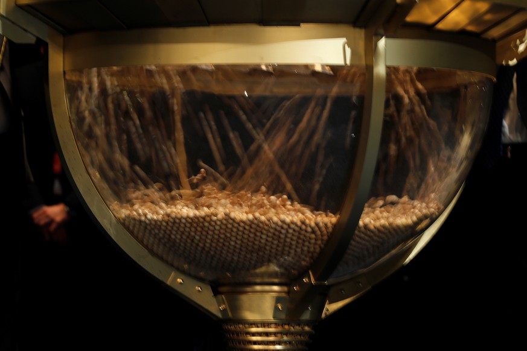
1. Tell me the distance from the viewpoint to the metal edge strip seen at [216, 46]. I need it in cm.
237 cm.
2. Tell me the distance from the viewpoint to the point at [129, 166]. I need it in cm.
253 cm.
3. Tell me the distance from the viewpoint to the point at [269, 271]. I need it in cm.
269 cm.
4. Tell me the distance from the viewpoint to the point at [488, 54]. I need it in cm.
264 cm.
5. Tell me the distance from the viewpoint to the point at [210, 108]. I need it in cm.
245 cm.
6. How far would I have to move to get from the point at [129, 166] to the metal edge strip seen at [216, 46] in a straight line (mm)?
433 mm.
